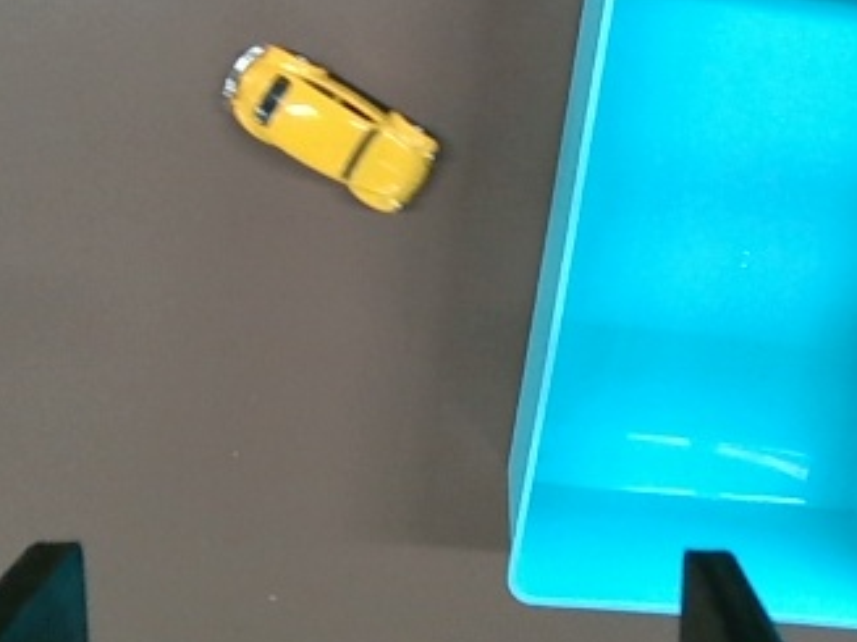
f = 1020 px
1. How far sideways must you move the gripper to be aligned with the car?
0.068 meters to the left.
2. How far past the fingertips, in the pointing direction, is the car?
0.343 meters.
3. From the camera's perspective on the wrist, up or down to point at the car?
Up.
